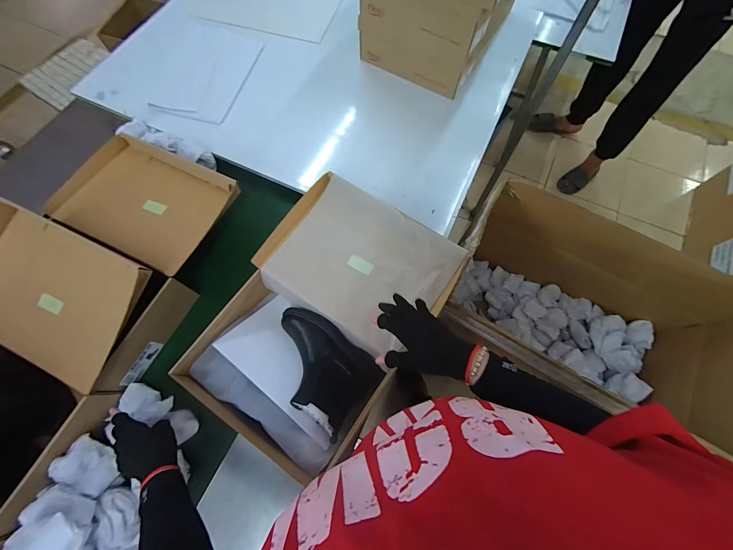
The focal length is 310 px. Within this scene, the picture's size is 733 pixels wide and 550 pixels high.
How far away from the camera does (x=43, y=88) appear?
109.2cm

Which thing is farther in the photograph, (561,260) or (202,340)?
(561,260)

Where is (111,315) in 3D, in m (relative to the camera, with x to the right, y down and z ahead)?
(-0.563, 0.089, 0.691)

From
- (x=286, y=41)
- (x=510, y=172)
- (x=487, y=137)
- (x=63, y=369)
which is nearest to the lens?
(x=63, y=369)

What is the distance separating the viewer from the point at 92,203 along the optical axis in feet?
2.426

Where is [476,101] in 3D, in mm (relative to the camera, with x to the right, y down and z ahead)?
(335, -527, 955)

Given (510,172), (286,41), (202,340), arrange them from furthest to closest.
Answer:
(510,172) → (286,41) → (202,340)

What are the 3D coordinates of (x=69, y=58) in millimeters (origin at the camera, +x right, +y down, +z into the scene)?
(-1112, -808, 1172)

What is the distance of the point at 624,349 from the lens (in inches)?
35.02

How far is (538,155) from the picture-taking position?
189.3 cm

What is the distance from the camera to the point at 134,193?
2.456 feet

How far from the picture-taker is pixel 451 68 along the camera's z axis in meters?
0.867

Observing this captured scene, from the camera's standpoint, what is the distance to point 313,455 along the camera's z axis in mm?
581

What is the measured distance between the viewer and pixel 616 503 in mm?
197

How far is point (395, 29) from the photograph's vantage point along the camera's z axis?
0.856m

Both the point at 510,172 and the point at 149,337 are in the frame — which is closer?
the point at 149,337

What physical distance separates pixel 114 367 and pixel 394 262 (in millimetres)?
603

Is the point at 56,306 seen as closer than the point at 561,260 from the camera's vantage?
Yes

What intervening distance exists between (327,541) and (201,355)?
0.468m

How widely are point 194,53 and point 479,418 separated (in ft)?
4.037

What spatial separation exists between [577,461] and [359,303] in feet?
1.441

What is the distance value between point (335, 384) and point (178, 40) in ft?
3.743

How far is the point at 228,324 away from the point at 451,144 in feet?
2.507
